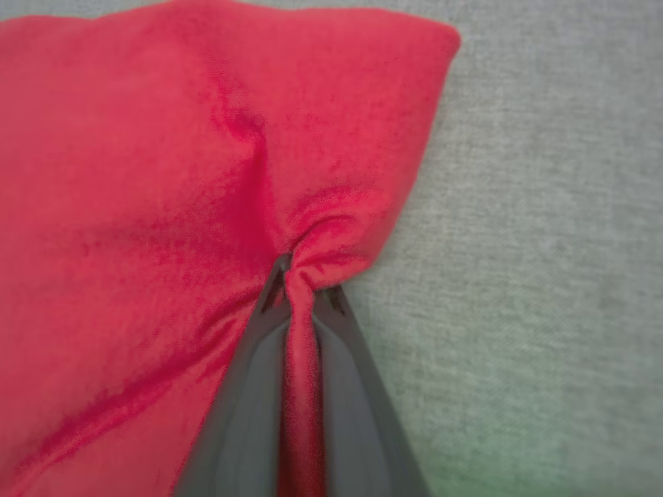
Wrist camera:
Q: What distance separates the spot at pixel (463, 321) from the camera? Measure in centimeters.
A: The spot at pixel (463, 321) lies at roughly 8.5 centimeters from the camera.
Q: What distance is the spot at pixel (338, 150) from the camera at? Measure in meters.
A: From the viewpoint of this photo, the spot at pixel (338, 150) is 0.089 meters away.
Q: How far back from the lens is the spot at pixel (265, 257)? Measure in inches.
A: The spot at pixel (265, 257) appears at a camera distance of 3.6 inches.
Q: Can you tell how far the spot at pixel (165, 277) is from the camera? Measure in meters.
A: The camera sees the spot at pixel (165, 277) at a depth of 0.090 meters.
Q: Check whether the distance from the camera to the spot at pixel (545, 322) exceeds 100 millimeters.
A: Nope
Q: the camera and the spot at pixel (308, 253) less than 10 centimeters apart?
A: Yep
